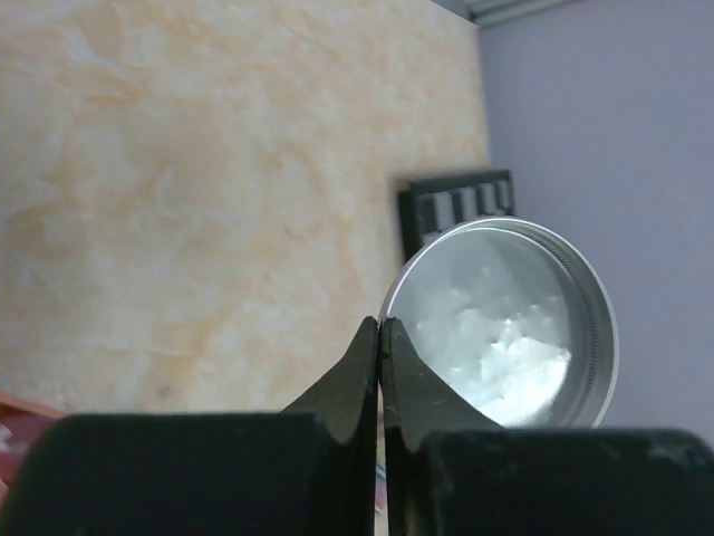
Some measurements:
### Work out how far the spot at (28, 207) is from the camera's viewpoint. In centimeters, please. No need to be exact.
approx. 20 cm

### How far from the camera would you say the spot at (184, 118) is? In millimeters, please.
approx. 258 mm

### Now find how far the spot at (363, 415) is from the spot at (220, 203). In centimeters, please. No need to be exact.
approx. 22 cm

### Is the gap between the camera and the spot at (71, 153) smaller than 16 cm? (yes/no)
no

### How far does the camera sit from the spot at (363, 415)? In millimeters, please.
approx. 77 mm

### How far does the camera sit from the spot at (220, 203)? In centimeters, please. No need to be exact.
approx. 28 cm

